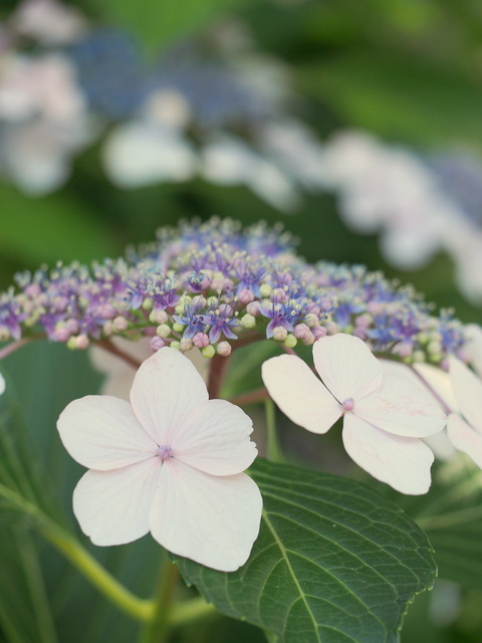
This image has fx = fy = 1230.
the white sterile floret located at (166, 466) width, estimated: 4 centimeters
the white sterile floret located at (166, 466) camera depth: 23 centimeters
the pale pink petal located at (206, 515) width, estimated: 2 centimeters
